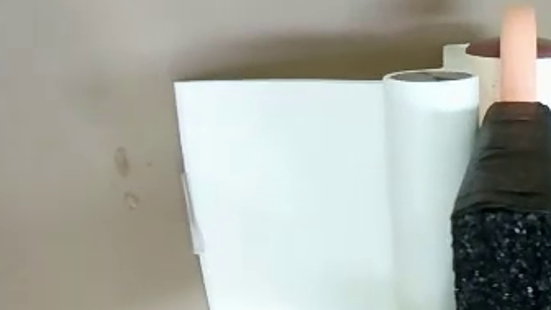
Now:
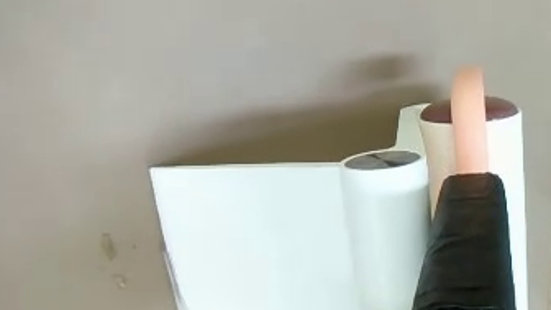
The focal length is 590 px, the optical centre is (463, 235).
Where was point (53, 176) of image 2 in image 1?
[70, 83]
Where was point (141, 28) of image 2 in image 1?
out of view
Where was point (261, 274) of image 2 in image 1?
[284, 200]
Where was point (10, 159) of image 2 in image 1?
[26, 63]
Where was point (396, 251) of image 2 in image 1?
[436, 173]
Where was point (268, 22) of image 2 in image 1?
out of view
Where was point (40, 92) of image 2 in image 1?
out of view
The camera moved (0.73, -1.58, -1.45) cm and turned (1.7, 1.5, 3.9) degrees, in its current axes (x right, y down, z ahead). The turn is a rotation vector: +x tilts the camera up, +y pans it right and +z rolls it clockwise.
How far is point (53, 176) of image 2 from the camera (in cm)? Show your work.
Same point in image 1: (70, 83)
Lens distortion: too large to triangulate
Estimated depth ~ 17.6 cm
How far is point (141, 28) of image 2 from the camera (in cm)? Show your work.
Same point in image 1: out of view, so can't triangulate
Estimated depth ~ 18.5 cm
